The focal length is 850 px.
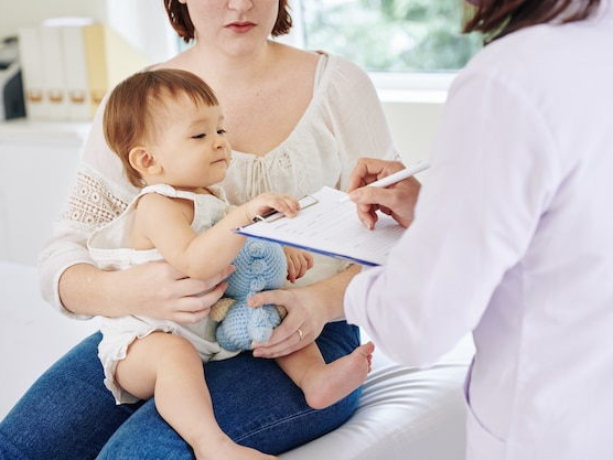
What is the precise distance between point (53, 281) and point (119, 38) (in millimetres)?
2036

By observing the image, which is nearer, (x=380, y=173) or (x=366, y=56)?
(x=380, y=173)

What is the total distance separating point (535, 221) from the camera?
85 centimetres

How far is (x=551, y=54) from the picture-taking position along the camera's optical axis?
0.85 meters

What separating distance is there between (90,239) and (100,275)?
68 mm

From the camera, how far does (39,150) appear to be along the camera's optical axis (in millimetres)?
3304

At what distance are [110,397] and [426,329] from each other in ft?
2.81

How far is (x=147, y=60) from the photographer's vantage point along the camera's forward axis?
140 inches

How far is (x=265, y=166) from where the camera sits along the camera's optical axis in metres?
1.66

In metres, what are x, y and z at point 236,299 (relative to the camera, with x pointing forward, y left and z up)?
(1.50, 0.12, -0.12)

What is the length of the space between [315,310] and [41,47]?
2.36 meters

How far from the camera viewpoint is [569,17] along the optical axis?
0.89 m

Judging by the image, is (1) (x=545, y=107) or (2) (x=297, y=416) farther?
(2) (x=297, y=416)

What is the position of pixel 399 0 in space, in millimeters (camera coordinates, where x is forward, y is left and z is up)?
(3077, -337, 830)

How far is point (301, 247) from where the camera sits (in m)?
1.11

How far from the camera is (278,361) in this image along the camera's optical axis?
1.51 meters

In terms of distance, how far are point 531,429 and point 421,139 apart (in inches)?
77.9

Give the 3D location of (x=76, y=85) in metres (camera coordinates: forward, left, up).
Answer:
(3.41, 0.92, 0.58)

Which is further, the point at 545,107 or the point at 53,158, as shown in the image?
the point at 53,158

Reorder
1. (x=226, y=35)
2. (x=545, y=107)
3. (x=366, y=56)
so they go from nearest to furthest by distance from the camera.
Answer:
1. (x=545, y=107)
2. (x=226, y=35)
3. (x=366, y=56)

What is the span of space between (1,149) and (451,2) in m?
1.83

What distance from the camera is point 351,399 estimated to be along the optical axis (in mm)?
1530

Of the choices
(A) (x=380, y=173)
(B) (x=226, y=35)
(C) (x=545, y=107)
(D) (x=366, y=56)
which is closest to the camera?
(C) (x=545, y=107)
